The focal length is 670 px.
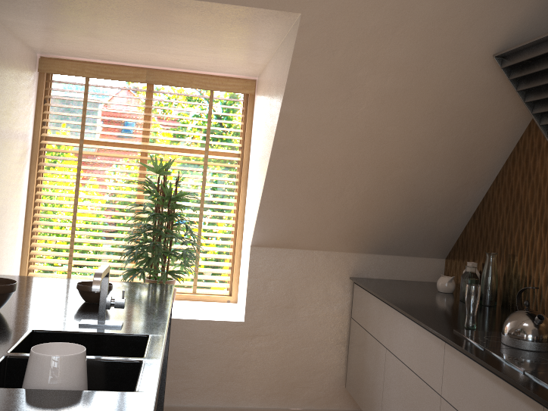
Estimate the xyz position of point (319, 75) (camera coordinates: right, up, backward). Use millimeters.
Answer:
(206, 596, -3037)

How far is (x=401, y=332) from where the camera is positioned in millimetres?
3215

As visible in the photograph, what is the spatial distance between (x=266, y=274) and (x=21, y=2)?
6.75ft

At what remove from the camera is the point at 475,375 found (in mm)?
2383

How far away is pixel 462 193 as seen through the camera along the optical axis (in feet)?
12.3

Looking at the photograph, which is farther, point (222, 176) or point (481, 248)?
point (222, 176)

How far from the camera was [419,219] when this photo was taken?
3.94 meters

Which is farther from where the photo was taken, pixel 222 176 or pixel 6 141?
pixel 222 176

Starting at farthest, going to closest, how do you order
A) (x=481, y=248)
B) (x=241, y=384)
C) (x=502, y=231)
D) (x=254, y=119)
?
(x=254, y=119) → (x=241, y=384) → (x=481, y=248) → (x=502, y=231)

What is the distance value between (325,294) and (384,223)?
0.60 metres

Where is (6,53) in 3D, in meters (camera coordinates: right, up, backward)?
(-1.47, 0.84, -3.73)

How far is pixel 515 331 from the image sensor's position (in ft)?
8.18

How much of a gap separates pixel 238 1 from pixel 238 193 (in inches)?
85.8

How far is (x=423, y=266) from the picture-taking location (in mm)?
4275

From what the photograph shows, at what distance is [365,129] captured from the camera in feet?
10.9

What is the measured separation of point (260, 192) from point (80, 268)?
1.54 metres

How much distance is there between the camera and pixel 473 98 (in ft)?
10.4

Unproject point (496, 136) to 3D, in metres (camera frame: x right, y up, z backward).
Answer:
(1.14, 0.35, -3.38)

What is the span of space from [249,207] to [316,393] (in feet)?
4.09

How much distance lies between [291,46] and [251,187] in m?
1.54

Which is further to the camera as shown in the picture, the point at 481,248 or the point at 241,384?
the point at 241,384

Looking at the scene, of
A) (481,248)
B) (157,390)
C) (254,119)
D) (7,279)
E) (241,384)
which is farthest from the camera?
(254,119)

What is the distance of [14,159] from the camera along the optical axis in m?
4.14
